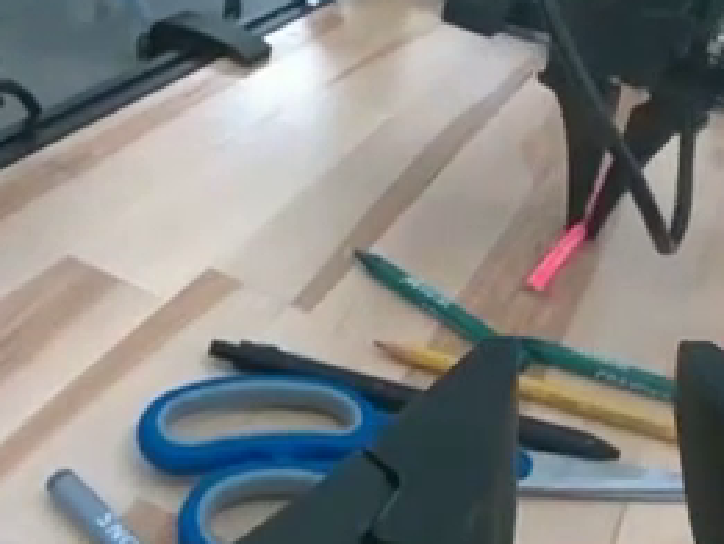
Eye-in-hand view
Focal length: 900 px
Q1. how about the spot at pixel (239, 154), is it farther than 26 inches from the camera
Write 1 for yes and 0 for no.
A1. 0

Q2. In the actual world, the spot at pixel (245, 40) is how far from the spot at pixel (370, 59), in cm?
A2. 7.6

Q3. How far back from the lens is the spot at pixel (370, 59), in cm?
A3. 54.3

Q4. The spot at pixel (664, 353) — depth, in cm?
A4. 37.0

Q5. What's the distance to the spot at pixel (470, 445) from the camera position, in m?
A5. 0.077

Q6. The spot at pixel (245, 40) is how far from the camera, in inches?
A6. 20.1

